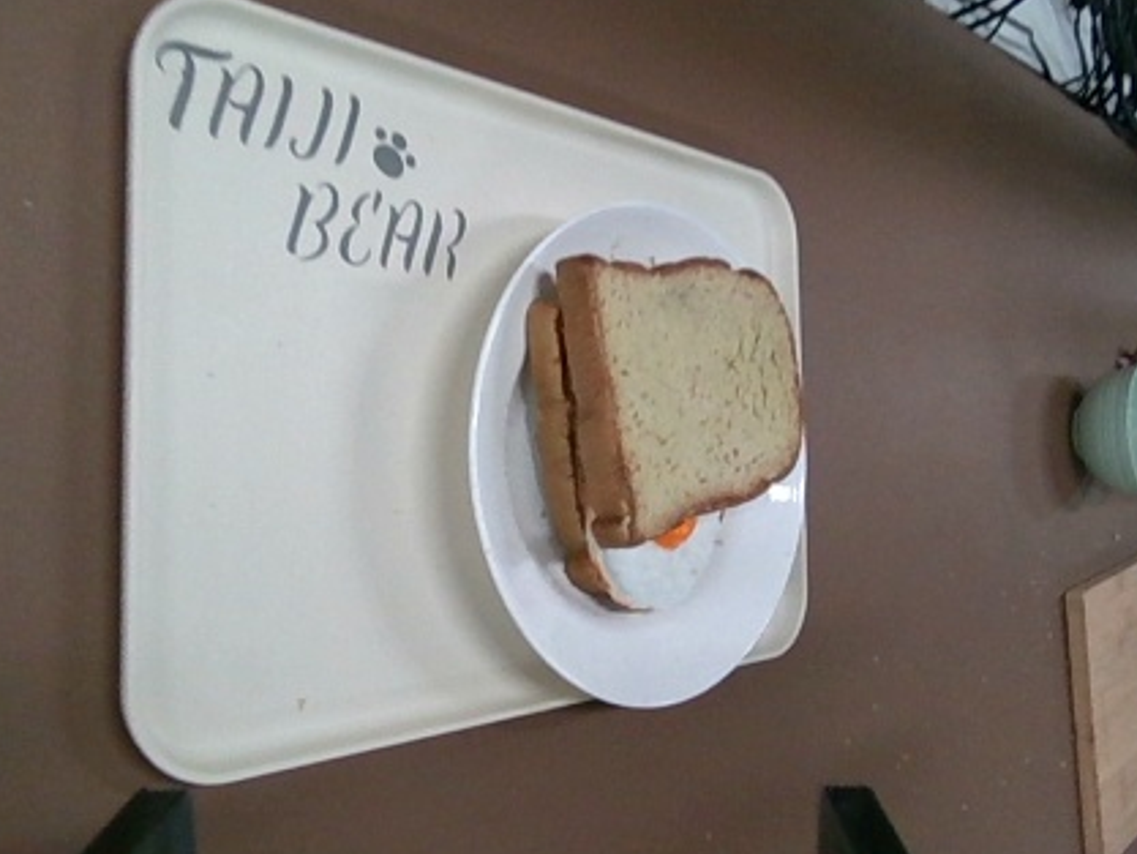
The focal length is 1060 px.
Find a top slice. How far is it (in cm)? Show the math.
Pixel: (680, 350)
Opposite edges: (669, 265), (699, 514)
Span in the image = sqrt((699 - 669)^2 + (514 - 265)^2) = 251 px
Physical span ≈ 10.4 cm
Depth = focal length * physical span / span in the image = 1060 * 10.4 / 251 = 43.9 cm
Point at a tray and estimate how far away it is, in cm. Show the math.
Pixel: (339, 195)
Opposite edges: (457, 727), (464, 75)
Span in the image = sqrt((464 - 457)^2 + (727 - 75)^2) = 652 px
Physical span ≈ 26.7 cm
Depth = focal length * physical span / span in the image = 1060 * 26.7 / 652 = 43.4 cm
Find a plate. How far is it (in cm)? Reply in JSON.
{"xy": [631, 658], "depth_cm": 47.6}
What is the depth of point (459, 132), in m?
0.442
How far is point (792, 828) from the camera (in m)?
0.579
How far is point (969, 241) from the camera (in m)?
0.790
